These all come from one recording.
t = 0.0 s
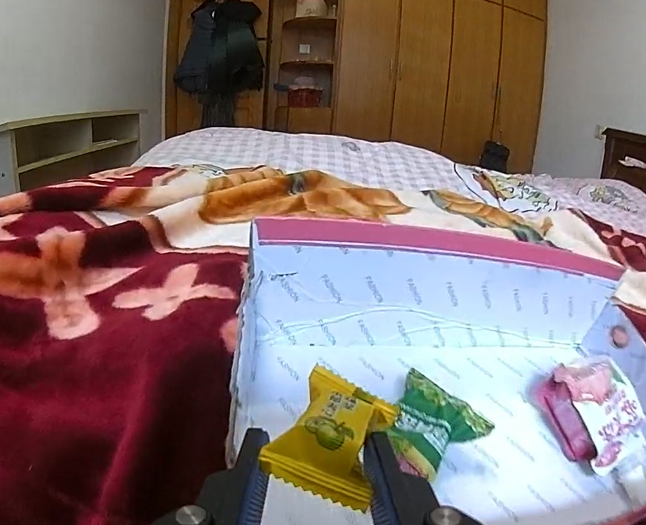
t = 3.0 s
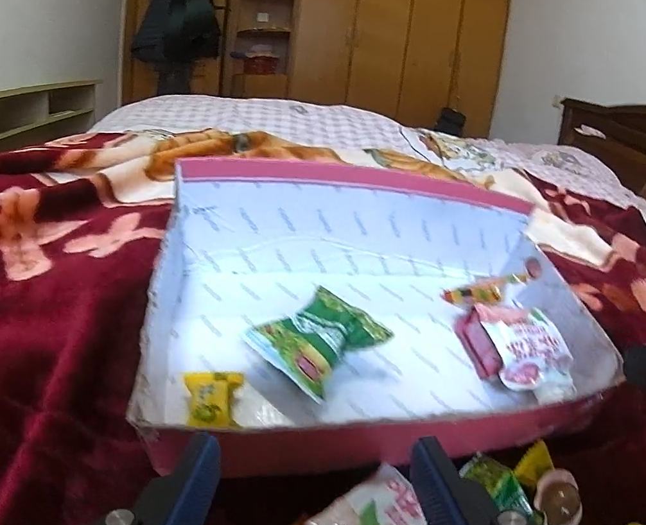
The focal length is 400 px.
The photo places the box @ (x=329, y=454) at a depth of 15.1 centimeters.
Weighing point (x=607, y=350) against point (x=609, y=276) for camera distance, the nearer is point (x=607, y=350).
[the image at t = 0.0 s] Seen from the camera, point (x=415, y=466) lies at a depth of 15.3 centimeters.
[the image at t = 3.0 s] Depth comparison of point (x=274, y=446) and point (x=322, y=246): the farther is point (x=322, y=246).
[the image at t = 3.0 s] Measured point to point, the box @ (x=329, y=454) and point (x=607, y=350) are 20.2 centimeters apart.
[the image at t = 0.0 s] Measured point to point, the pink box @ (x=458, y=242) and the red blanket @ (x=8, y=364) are 29.0 centimeters apart.
